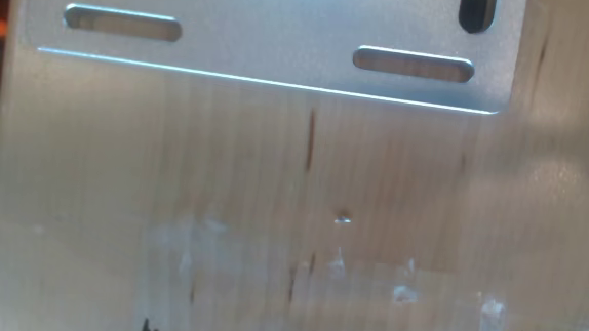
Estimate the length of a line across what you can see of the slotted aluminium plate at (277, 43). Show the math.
Actual size ≈ 12.9 cm
Opposite edges: (23, 32), (520, 32)
Size in the image = 520 - 23 = 497 px
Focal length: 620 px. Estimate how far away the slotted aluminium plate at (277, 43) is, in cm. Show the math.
Distance from the camera = focal length × actual size / size in the image = 620 × 12.9 / 497 = 16.1 cm
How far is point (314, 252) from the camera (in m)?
0.174
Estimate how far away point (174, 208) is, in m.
0.174
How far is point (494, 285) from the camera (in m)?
0.173
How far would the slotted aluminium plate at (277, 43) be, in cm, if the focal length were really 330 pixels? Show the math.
Distance from the camera = focal length × actual size / size in the image = 330 × 12.9 / 497 = 8.6 cm
